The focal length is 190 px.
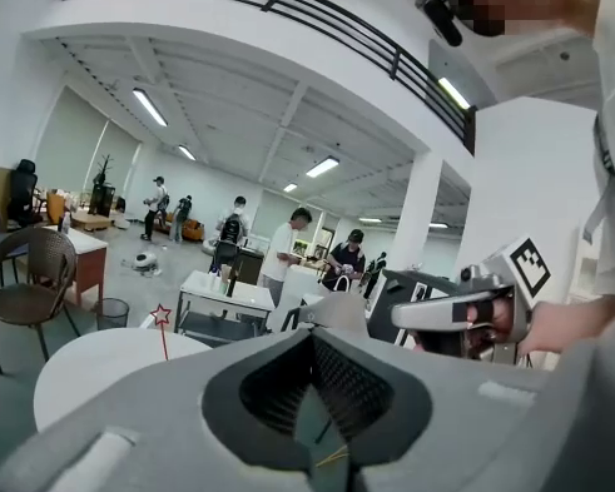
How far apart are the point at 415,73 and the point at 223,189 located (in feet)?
16.965

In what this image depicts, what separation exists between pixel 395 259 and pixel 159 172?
620.8cm

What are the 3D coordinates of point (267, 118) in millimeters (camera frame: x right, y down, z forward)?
(-619, -1918, 2468)

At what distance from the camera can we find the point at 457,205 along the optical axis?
309.7 centimetres

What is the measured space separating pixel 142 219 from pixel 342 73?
5913 millimetres

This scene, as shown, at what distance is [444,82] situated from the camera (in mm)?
2956

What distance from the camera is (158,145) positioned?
4.229 m

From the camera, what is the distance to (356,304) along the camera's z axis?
123.6cm

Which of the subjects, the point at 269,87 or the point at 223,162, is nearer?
the point at 269,87

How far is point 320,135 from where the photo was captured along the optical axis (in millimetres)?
2656

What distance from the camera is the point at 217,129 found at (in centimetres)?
334.8

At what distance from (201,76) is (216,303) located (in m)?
2.805

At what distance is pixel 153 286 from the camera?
7.798ft

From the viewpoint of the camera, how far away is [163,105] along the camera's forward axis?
256.0 cm

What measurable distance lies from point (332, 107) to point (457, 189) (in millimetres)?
2116

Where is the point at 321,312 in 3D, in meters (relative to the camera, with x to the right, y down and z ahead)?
(0.093, 0.462, 1.271)

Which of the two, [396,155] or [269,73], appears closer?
[269,73]

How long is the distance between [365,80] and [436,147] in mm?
1077

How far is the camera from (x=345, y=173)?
3.800 metres

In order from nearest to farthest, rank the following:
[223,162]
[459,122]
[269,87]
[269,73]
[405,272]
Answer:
1. [405,272]
2. [269,73]
3. [269,87]
4. [459,122]
5. [223,162]

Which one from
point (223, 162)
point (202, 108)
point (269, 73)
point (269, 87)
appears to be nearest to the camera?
point (269, 73)

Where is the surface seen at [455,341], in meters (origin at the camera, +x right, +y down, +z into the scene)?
(0.142, 0.095, 0.144)

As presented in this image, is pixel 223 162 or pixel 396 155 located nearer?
pixel 396 155
